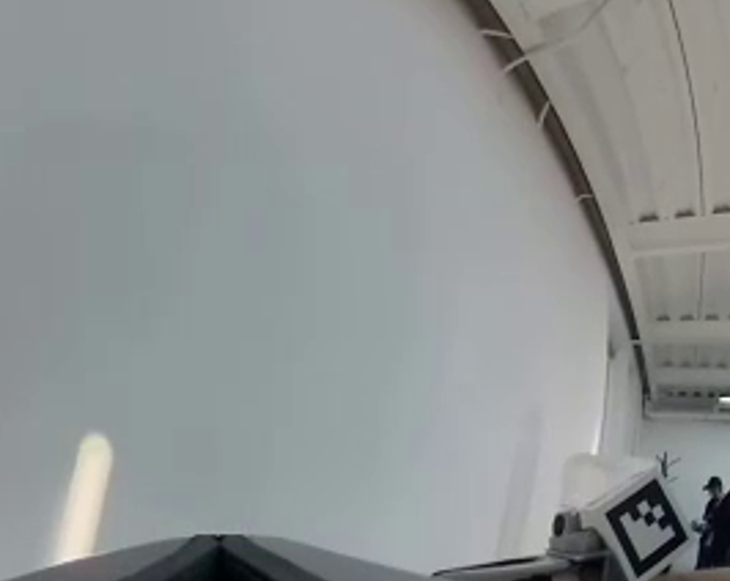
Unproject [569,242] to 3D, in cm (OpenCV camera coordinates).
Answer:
(104.9, -25.1, 220.2)

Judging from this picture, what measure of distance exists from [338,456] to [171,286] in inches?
16.51

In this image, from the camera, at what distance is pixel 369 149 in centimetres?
86.3

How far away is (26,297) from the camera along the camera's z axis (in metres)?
0.339

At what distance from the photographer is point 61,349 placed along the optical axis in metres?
0.364

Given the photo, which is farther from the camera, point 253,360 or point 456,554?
point 456,554

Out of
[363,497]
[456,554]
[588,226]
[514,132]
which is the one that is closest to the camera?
[363,497]

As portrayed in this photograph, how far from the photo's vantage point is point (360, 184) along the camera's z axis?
82.3cm

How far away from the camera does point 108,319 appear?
0.412 metres

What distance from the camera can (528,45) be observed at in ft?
5.259

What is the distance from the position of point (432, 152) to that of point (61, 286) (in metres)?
0.931

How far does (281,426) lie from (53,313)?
1.215 ft

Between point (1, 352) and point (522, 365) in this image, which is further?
point (522, 365)

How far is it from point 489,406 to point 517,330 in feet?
1.073

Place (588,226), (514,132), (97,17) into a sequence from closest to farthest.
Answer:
1. (97,17)
2. (514,132)
3. (588,226)

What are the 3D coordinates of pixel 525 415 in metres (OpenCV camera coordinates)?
(0.575, 0.418, 1.471)

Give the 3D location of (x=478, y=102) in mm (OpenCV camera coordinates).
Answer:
(403, -625, 1427)

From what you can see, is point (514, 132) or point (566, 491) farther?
point (514, 132)

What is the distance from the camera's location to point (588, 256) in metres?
2.611

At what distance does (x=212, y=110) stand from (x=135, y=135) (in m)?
0.138

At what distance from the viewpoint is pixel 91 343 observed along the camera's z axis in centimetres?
39.2

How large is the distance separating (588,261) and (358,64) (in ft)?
7.172

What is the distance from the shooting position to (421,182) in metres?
1.017
